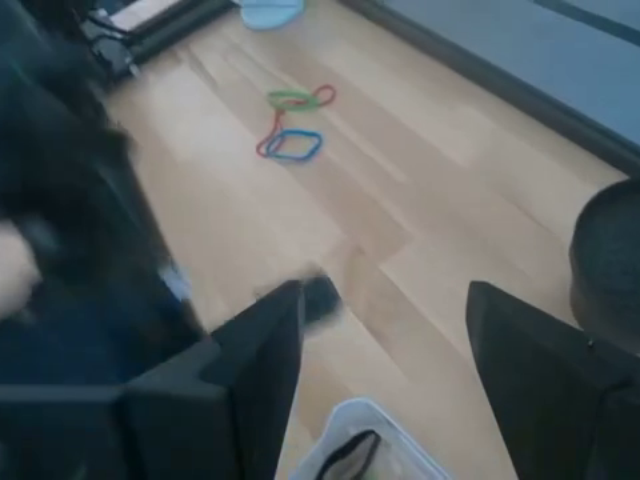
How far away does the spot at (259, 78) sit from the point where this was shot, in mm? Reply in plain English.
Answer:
The estimated depth of the spot at (259, 78) from the camera is 606 millimetres.
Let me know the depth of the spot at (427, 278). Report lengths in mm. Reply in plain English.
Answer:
The camera sees the spot at (427, 278) at a depth of 396 millimetres.
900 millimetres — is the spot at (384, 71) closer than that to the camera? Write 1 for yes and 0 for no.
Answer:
1
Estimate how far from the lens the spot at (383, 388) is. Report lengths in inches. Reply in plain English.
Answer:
In this image, the depth of the spot at (383, 388) is roughly 14.0 inches.
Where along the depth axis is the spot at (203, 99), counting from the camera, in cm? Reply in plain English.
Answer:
Along the camera's viewing axis, the spot at (203, 99) is 61.0 centimetres out.
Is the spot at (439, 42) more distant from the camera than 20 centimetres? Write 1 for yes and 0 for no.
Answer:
1
